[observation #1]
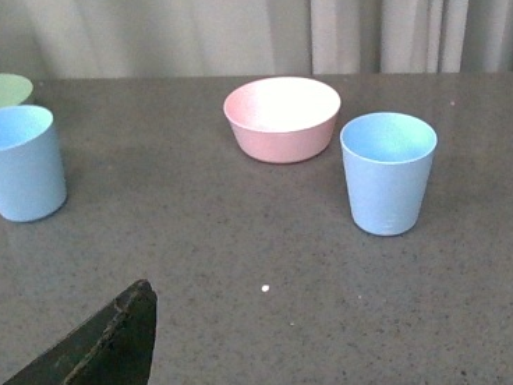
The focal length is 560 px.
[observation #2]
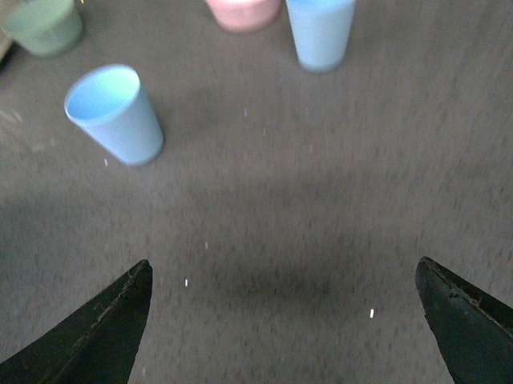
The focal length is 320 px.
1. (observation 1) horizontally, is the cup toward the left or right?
Right
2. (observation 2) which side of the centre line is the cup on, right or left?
Left
